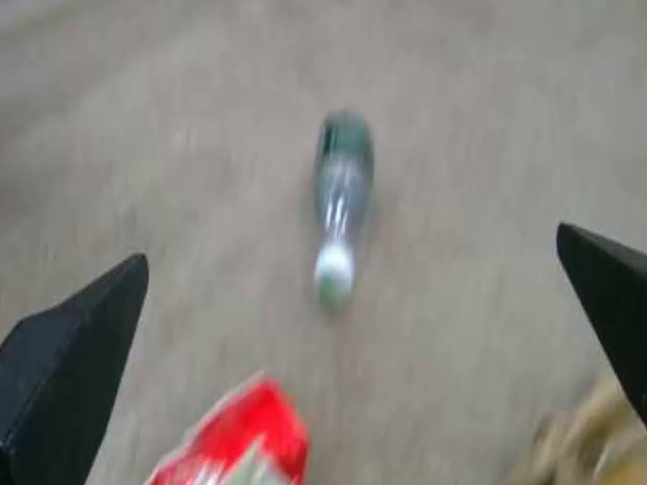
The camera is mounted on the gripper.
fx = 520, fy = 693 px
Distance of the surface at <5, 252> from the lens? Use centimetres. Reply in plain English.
Along the camera's viewing axis, the surface at <5, 252> is 45.8 centimetres out.
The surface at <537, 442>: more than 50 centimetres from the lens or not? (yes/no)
No.
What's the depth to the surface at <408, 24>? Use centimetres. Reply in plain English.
The estimated depth of the surface at <408, 24> from the camera is 82.5 centimetres.
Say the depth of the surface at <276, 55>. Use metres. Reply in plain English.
The range from the camera to the surface at <276, 55> is 0.725 metres.
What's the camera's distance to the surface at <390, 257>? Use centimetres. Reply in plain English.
Along the camera's viewing axis, the surface at <390, 257> is 49.3 centimetres out.
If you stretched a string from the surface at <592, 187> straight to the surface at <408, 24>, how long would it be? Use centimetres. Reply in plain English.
The segment joining the surface at <592, 187> and the surface at <408, 24> has a length of 36.3 centimetres.
